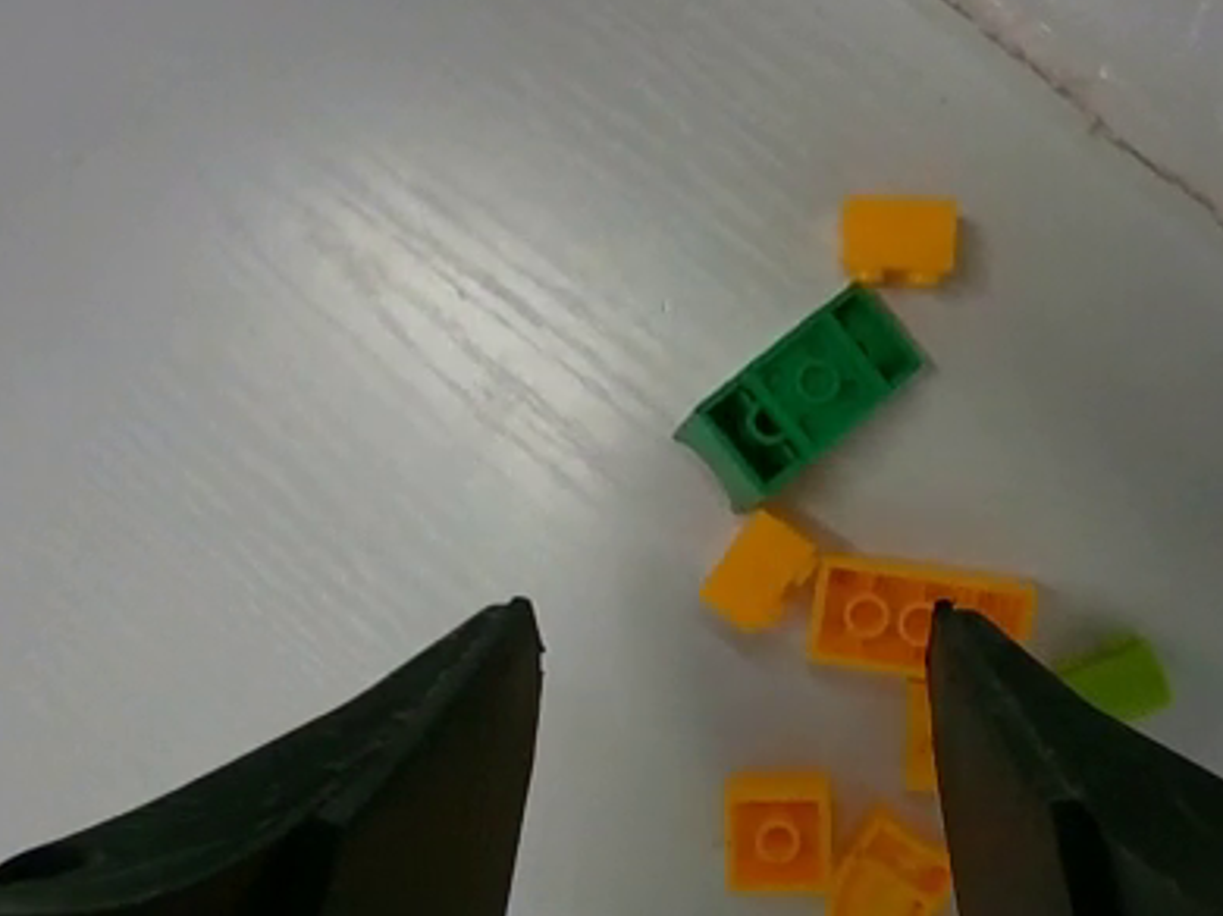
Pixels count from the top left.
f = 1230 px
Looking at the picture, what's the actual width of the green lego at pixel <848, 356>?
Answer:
about 1.6 centimeters
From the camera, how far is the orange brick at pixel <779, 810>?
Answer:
about 18.7 centimeters
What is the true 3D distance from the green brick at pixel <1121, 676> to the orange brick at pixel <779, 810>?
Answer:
about 5.5 centimeters
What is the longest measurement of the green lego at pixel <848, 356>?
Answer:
about 3.4 centimeters
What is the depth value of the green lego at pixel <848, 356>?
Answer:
about 17.5 centimeters
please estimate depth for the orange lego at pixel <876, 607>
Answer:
about 18.3 centimeters
